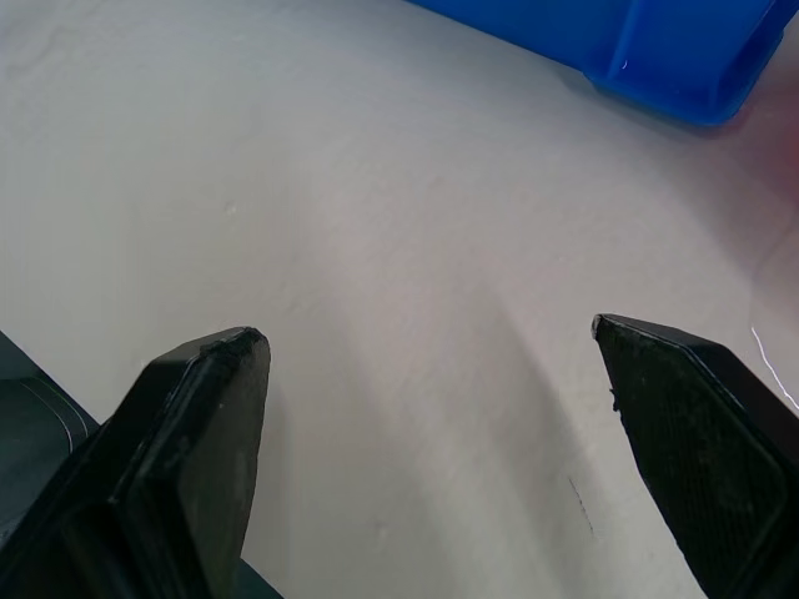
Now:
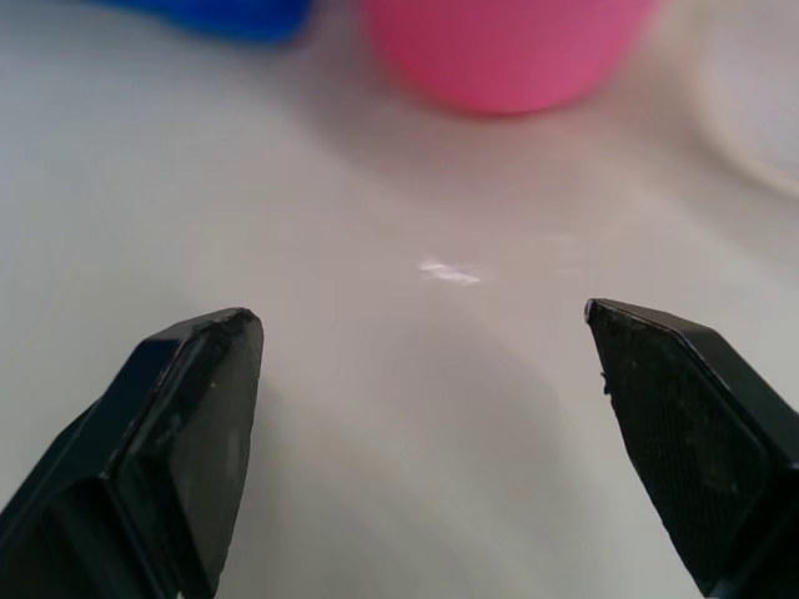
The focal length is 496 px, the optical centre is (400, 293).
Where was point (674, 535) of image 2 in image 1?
on the gripper
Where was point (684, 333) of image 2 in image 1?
on the gripper
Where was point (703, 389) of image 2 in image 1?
on the gripper
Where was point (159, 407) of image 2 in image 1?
on the gripper
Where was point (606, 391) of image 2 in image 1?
on the gripper
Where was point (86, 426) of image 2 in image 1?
on the gripper
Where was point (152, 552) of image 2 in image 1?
on the gripper
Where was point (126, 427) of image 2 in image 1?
on the gripper
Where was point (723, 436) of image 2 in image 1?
on the gripper
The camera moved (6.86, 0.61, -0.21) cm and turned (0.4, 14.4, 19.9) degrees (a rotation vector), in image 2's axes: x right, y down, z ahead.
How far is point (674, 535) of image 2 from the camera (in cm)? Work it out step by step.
Same point in image 1: it moves with the camera, so can't triangulate
Depth by eye ≈ 7.1 cm
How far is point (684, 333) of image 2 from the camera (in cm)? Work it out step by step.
Same point in image 1: it moves with the camera, so can't triangulate
Depth by eye ≈ 7.1 cm
